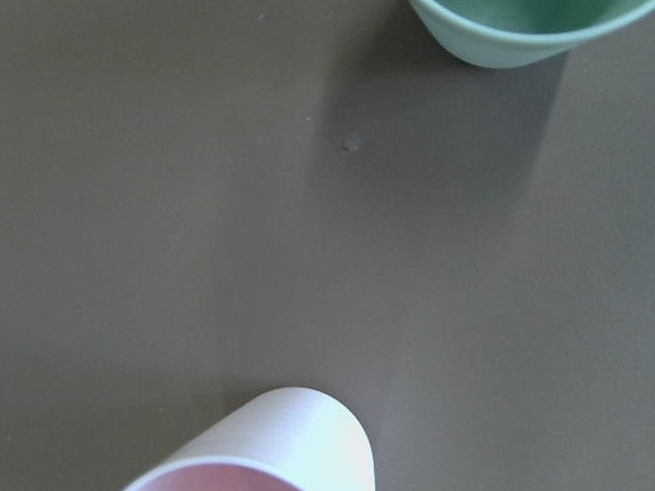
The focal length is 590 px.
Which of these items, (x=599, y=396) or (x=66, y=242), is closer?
(x=599, y=396)

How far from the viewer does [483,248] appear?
20.9 centimetres

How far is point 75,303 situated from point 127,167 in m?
0.060

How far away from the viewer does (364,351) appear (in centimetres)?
22.2

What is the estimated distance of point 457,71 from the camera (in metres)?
0.204

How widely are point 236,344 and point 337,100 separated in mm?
102

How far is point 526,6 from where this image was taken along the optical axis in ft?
0.646

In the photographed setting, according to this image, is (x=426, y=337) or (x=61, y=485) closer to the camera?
(x=426, y=337)

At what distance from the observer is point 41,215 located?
0.789 feet

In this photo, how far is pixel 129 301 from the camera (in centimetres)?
23.7

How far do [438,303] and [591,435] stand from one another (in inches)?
2.80

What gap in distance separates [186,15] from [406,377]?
6.28 inches

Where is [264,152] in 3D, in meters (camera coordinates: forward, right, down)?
(0.220, -0.024, -0.035)

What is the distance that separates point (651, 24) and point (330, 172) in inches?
4.74

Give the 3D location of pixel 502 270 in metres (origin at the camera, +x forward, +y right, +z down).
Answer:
(0.209, 0.063, 0.009)

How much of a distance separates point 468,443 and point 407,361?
3.7 cm

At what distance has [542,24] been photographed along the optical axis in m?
0.197

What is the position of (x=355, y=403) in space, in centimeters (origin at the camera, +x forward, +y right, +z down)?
(22.4, 1.1, 6.0)

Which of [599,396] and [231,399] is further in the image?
[231,399]

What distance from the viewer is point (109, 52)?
0.227 meters

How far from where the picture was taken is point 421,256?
21.4 cm
